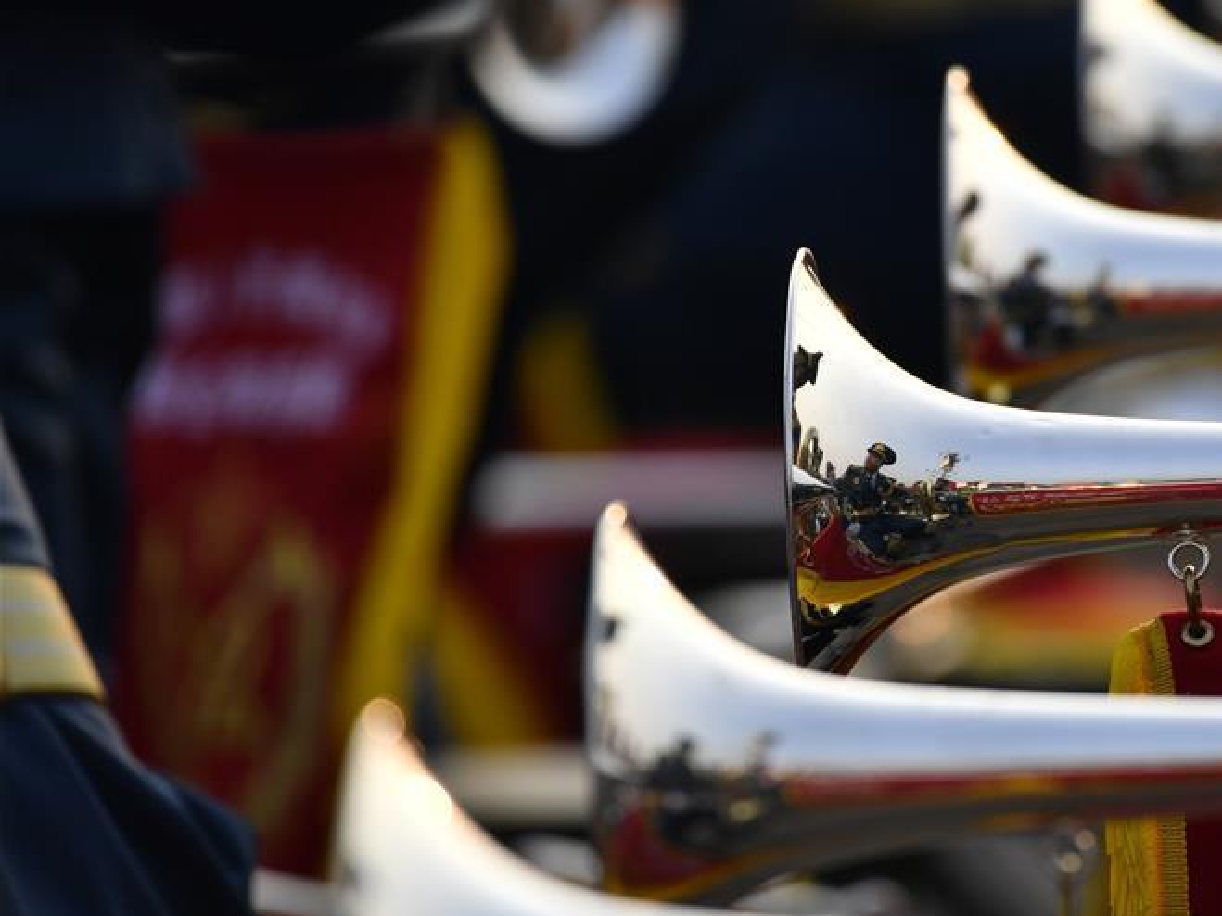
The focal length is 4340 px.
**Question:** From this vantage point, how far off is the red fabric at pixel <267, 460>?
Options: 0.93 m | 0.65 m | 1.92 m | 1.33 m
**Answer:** 1.92 m

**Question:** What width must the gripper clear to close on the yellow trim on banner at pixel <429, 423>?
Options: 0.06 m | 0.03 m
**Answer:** 0.03 m

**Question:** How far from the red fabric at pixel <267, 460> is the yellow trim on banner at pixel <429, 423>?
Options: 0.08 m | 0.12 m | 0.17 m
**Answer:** 0.08 m

